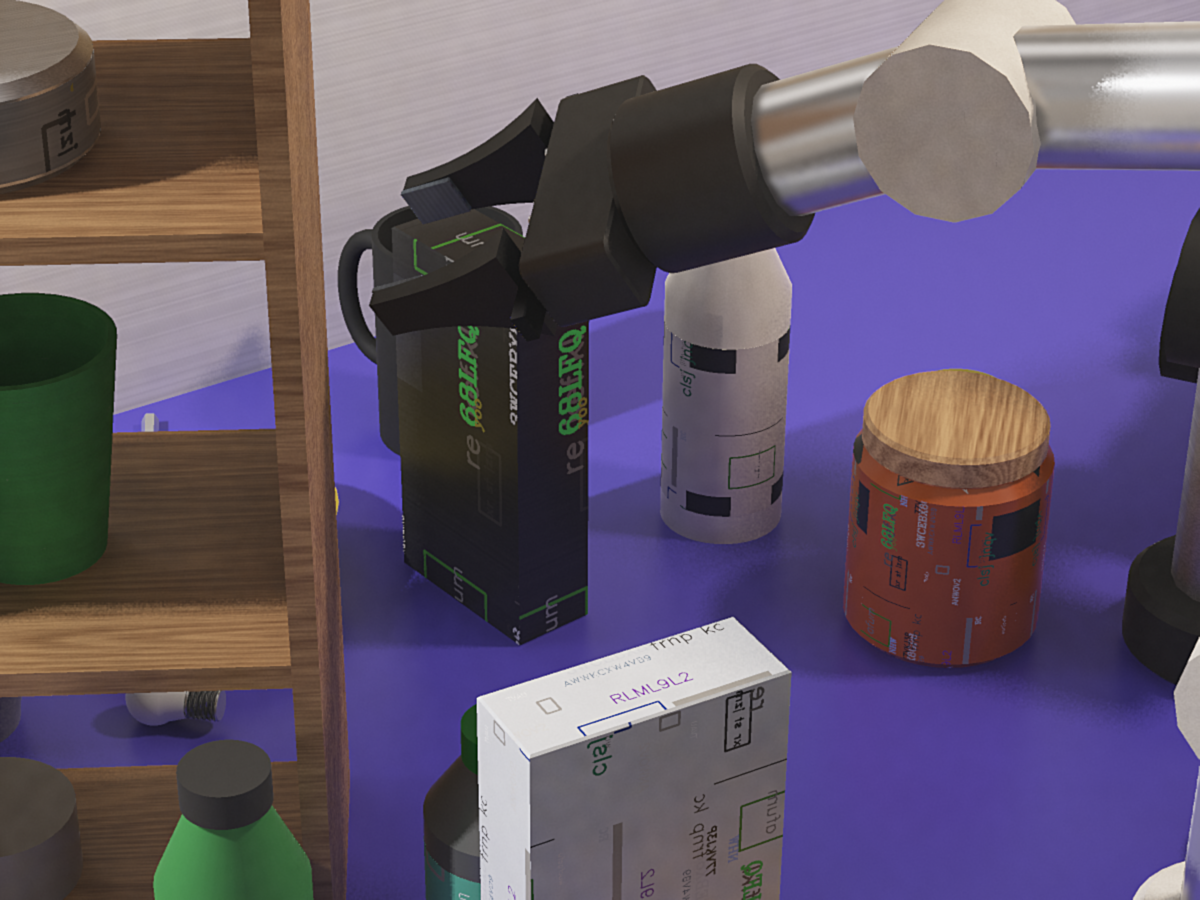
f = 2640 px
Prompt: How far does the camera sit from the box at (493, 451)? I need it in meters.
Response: 1.114 metres

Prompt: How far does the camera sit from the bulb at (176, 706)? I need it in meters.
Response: 1.087 metres

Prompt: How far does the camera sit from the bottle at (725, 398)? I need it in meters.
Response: 1.183 metres

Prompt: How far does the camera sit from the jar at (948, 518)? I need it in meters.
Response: 1.093 metres

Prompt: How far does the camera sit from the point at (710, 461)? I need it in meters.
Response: 1.201 metres

